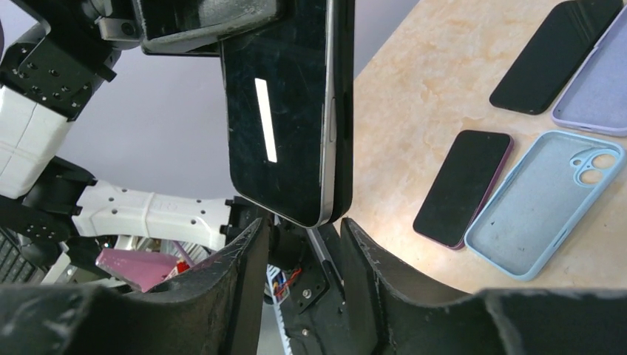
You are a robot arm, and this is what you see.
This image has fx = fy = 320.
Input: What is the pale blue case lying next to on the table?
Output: The pale blue case is lying next to a dark phone with a pinkish edge.
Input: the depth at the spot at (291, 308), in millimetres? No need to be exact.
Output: 500
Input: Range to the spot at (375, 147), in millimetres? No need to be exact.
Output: 537
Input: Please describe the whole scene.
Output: A robot workspace is seen from above a light, speckled tabletop with dark phones and pastel phone cases on it. A white and black robot arm reaches in from the left, and a dark phone-like object is held up above the table. Black gripper fingers show at the bottom edge, with some clutter and cables in the lower left.
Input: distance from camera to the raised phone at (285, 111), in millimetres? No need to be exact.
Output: 136
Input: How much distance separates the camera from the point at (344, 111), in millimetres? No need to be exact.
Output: 125
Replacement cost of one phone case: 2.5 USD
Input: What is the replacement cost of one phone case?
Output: The replacement cost of one phone case is 2.5 USD.
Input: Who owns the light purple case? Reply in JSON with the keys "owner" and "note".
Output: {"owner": null, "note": "The photo can't show who owns the light purple case."}
